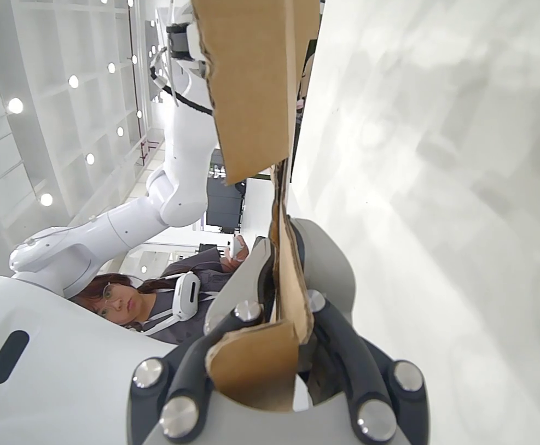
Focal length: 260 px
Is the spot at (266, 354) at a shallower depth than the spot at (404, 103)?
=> Yes.
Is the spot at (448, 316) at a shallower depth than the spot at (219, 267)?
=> Yes.
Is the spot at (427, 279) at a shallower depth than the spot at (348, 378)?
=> No.
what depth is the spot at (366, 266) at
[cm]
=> 33.2
